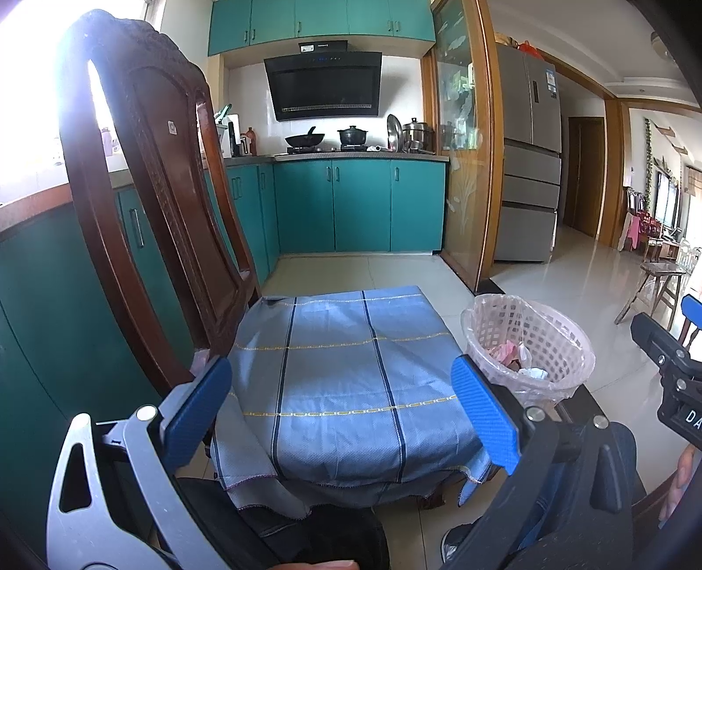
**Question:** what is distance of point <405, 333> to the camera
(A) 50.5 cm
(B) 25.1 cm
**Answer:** A

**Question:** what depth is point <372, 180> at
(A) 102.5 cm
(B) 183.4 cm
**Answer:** B

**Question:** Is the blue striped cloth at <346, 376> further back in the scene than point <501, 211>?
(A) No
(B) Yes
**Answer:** A

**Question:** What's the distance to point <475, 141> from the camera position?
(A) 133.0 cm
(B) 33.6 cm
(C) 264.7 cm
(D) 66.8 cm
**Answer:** A

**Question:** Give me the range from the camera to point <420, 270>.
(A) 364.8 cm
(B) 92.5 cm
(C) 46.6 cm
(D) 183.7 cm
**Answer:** D

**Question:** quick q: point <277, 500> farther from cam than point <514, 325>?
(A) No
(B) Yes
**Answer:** A

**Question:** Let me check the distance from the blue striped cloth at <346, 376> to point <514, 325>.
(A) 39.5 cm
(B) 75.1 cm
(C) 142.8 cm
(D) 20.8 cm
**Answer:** A

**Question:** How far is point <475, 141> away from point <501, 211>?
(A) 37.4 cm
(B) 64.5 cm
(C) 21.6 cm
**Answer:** B

